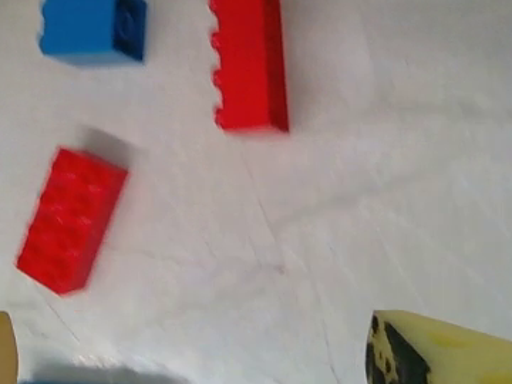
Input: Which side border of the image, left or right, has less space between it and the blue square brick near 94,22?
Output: Left
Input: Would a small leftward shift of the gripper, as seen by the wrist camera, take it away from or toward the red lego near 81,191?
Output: Toward
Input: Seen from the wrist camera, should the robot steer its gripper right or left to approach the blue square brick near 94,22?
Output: Left
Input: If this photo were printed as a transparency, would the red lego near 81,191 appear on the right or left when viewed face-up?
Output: Left
